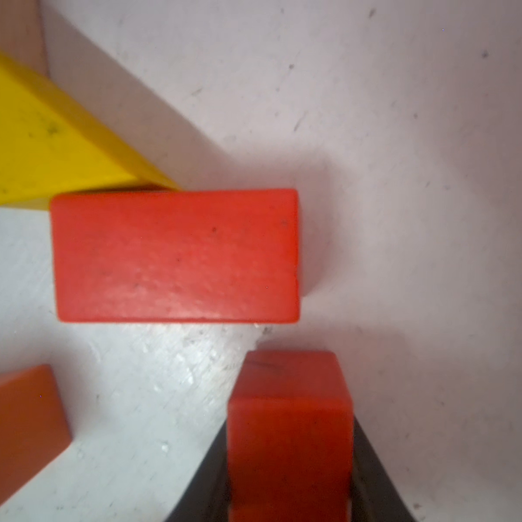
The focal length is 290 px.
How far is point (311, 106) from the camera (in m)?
0.091
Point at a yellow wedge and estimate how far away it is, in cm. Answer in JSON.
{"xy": [26, 136], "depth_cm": 7.0}
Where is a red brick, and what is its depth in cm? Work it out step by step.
Position in the image: (289, 452)
Endpoints: (227, 435), (353, 435)
Apparent size = 353 - 227 = 126 px
Physical size ≈ 2.9 cm
Depth = focal length · physical size / apparent size = 290 · 2.9 / 126 = 6.7 cm
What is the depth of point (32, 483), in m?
0.108
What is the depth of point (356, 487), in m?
0.067
